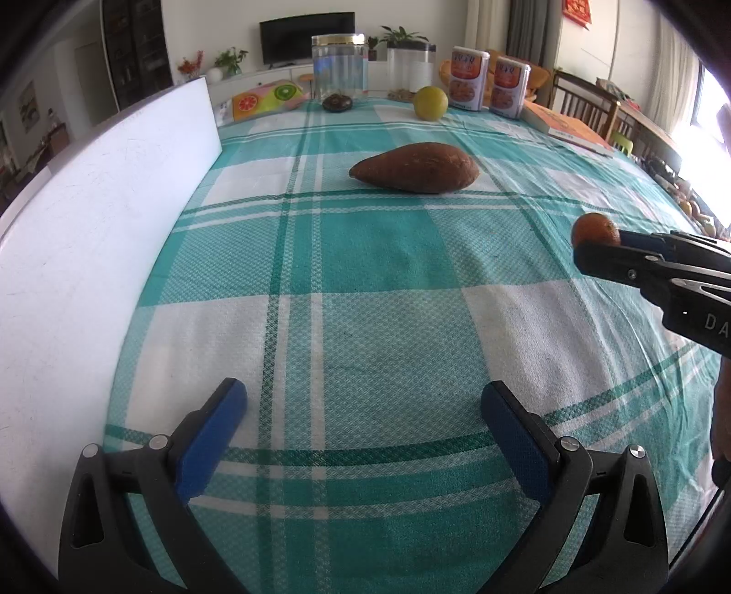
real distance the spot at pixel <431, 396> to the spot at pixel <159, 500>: 10.3 centimetres
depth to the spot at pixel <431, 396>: 11.0 centimetres
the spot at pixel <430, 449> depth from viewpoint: 9.7 centimetres
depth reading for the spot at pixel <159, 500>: 4.0 centimetres
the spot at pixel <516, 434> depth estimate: 7.4 centimetres
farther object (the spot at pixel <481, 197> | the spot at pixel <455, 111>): the spot at pixel <455, 111>
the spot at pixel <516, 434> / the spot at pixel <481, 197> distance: 18.3 centimetres
